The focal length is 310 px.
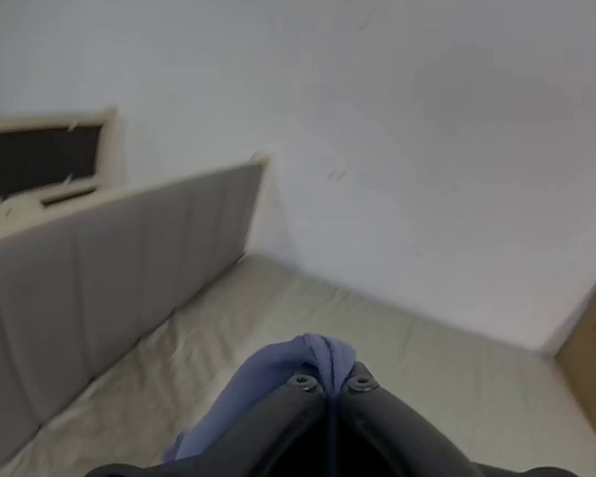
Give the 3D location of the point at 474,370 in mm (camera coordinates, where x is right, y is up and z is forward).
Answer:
(600, -471, 907)

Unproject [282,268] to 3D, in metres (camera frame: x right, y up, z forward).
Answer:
(-0.064, -0.121, 1.269)

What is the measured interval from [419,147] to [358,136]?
0.220 meters

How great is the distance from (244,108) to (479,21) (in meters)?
0.951

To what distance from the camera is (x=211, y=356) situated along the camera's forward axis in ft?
2.398

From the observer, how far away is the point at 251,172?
3.394ft

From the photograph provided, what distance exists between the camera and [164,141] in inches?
51.32

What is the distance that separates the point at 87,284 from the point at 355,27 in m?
1.112

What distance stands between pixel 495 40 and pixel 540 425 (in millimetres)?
1320

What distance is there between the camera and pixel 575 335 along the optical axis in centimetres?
97.5

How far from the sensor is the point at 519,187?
0.925 metres

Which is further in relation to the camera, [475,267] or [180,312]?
[475,267]

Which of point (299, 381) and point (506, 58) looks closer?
point (299, 381)

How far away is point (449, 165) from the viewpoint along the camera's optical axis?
0.988 m

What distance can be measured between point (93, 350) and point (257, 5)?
1262mm

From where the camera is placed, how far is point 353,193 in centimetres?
112.3

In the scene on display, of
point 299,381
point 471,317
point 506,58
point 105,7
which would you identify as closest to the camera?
point 299,381

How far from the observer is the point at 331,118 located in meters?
1.066

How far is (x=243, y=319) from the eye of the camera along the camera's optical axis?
0.901 metres

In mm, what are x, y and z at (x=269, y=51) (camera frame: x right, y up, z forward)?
(-126, 709, 1056)

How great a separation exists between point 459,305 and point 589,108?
948 millimetres

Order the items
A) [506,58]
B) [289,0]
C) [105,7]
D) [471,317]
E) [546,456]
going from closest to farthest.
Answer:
1. [546,456]
2. [506,58]
3. [289,0]
4. [471,317]
5. [105,7]

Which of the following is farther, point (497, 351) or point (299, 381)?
point (497, 351)
